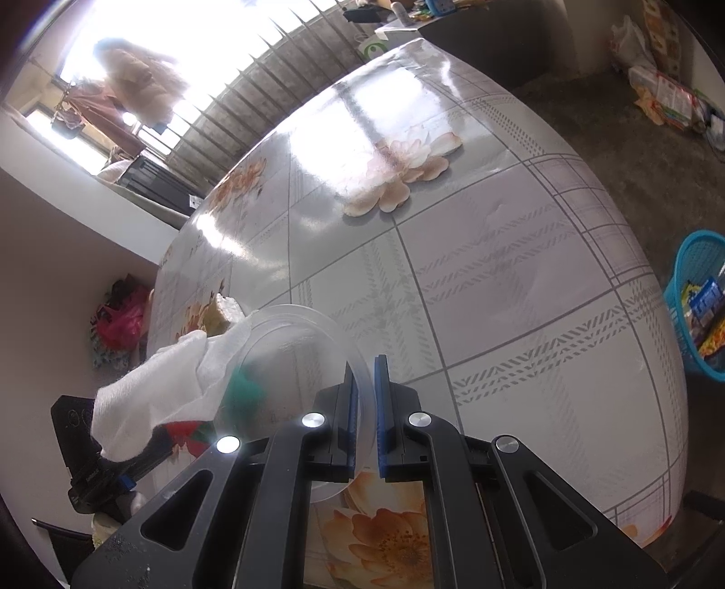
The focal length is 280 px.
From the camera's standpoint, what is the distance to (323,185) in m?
0.251

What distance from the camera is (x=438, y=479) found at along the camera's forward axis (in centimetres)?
5.2

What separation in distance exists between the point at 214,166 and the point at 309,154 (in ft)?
8.008

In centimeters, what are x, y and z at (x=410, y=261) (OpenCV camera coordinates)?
(2.4, -2.3, 16.9)

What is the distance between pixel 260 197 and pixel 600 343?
372 mm

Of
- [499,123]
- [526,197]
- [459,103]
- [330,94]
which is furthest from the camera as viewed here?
[330,94]

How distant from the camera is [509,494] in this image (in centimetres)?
4.6

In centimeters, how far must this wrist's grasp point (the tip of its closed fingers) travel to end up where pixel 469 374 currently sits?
4.7

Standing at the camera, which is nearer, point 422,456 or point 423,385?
point 422,456

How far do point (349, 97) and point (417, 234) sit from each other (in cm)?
27.7

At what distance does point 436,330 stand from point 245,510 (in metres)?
0.121

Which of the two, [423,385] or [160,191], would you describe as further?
[160,191]

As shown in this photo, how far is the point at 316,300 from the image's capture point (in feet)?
0.655

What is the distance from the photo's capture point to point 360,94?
0.296 metres

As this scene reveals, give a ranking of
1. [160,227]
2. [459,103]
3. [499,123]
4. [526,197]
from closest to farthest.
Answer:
1. [526,197]
2. [499,123]
3. [459,103]
4. [160,227]

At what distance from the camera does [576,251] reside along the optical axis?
115 mm

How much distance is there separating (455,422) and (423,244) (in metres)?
0.105

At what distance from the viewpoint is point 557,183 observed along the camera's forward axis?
0.133 metres

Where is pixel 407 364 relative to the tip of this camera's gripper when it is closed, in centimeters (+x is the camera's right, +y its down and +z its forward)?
(1.8, -0.1, 1.7)

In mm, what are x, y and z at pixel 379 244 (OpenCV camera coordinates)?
(6, -37, 187)

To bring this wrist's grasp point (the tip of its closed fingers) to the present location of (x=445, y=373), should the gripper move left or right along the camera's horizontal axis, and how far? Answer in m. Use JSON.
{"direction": "right", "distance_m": 0.036}

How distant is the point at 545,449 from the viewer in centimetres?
9.3

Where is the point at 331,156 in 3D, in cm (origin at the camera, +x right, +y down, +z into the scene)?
(-4.1, -15.1, 26.7)

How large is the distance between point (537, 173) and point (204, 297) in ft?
1.239

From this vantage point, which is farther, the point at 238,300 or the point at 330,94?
the point at 330,94

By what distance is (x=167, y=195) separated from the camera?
1305mm

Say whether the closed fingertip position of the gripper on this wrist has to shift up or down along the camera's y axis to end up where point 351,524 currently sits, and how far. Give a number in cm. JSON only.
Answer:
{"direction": "down", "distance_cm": 9.3}
